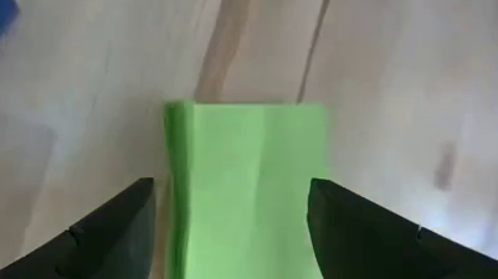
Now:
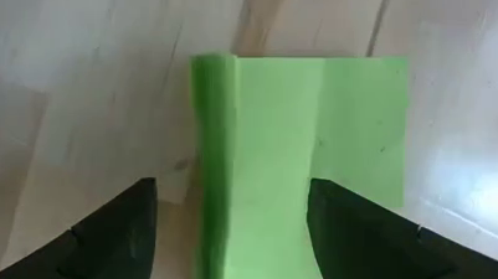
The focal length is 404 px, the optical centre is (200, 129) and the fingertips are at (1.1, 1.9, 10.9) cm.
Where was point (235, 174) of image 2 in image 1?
[197, 190]
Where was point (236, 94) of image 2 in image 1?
[195, 131]
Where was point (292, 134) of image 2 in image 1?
[240, 160]
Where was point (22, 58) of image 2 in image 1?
[41, 104]
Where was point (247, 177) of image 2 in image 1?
[206, 196]
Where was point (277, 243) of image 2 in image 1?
[231, 246]
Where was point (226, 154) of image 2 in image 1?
[188, 176]
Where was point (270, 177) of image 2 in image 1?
[224, 193]
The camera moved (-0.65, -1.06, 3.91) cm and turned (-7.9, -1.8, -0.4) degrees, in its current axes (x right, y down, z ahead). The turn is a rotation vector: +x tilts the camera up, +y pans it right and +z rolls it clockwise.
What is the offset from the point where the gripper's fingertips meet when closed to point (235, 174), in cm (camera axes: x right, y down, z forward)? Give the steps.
Match in image 1: (197, 190)
Lens distortion: small
With the camera's turn undone = (197, 190) rotated by (7.9, 1.8, 0.4) degrees = (209, 134)
Parallax in y = 134 − 174 = -40 px
Pixels from centre = 134 − 129 = 5 px
Depth = (focal length × move down − pixels from centre × move ahead) ÷ parallax = (404 × (-1.06) − 5 × 3.91) ÷ (-40) = (-428.24 − 19.55) ÷ (-40) = -447.79 ÷ (-40) = 11.2 cm
Right of the camera = (x − centre x) × depth ÷ focal length = (235 − 200) × 11.2 ÷ 404 = 1.0 cm
Down from the camera = (y − centre y) × depth ÷ focal length = (174 − 129) × 11.2 ÷ 404 = 1.2 cm
Offset = (right, down, depth) − fingertips = (1.0, 1.2, 11.2) − (1.1, 1.9, 10.9) = (-0.1, -0.7, 0.3) cm
Between the fingers? yes
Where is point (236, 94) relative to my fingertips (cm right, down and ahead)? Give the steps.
Match in image 1: (195, 131)
Lens distortion: small
With the camera's turn undone = (195, 131) rotated by (7.9, 1.8, 0.4) degrees = (208, 75)
Parallax in x = 208 − 236 = -28 px
Pixels from centre = 208 − 200 = 8 px
Depth = (focal length × move right − pixels from centre × move ahead) ÷ parallax = (404 × (-0.65) − 8 × 3.91) ÷ (-28) = (-262.6 − 31.28) ÷ (-28) = -293.88 ÷ (-28) = 10.5 cm
Right of the camera = (x − centre x) × depth ÷ focal length = (236 − 200) × 10.5 ÷ 404 = 0.9 cm
Down from the camera = (y − centre y) × depth ÷ focal length = (94 − 129) × 10.5 ÷ 404 = -0.9 cm
Offset = (right, down, depth) − fingertips = (0.9, -0.9, 10.5) − (1.1, 1.9, 10.9) = (-0.2, -2.8, -0.4) cm
Between the fingers? no
